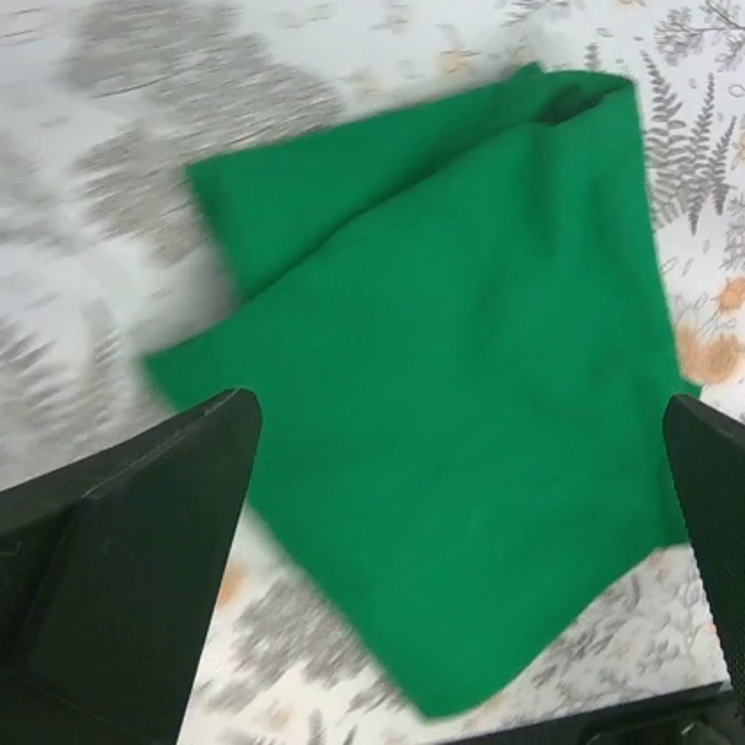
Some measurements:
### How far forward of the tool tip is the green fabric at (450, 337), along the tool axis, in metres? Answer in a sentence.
Looking down the gripper's axis, the fingertips are behind the green fabric by 0.094 m.

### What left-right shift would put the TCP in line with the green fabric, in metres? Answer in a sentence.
The arm's lateral step to align the jaws with the green fabric is 0.004 m to the left.

